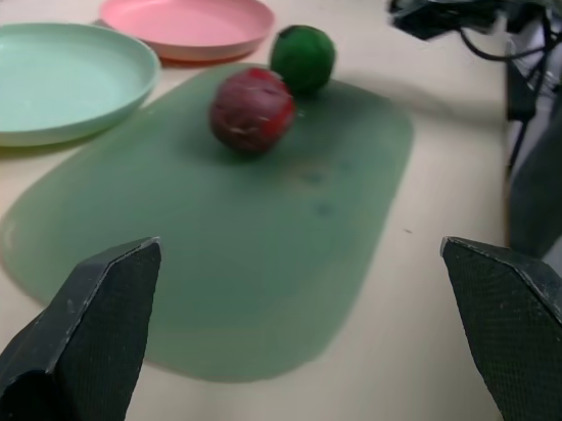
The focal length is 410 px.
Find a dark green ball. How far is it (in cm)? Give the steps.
Position in the image: (301, 56)
Opposite edges: (282, 32), (325, 83)
Span in pixels = √((325 - 282)² + (83 - 32)²) = 67 px
Physical span ≈ 5.7 cm
Distance = focal length × physical span / span in pixels = 410 × 5.7 / 67 = 34.9 cm
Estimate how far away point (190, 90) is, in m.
0.361
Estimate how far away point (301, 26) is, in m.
0.343
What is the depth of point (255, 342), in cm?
18.9
